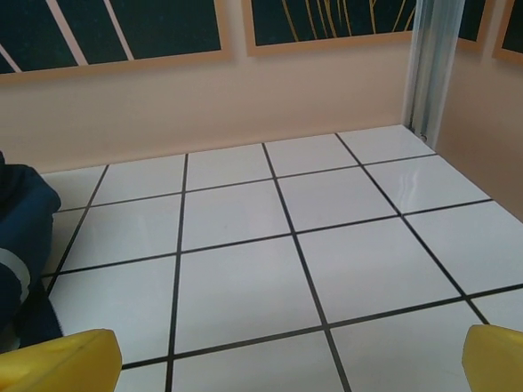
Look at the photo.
Quick one: fingertip distance to the bag located at (19, 222) in cm? Just the number.
24.4
